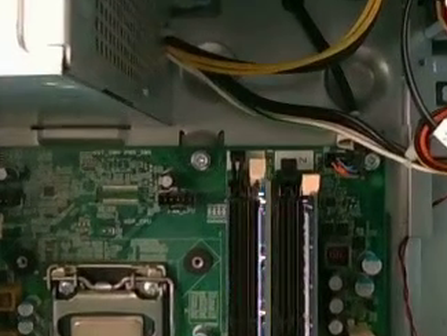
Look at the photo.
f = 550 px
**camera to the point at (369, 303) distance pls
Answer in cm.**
Estimated at 22.7 cm.

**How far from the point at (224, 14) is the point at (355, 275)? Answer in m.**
They're about 0.126 m apart.

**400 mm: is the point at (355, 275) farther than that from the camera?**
No.

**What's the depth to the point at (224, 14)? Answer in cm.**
The camera is 24.2 cm from the point at (224, 14).

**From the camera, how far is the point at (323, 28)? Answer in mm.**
241 mm or so.

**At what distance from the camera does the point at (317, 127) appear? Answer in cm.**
I'd estimate 23.4 cm.

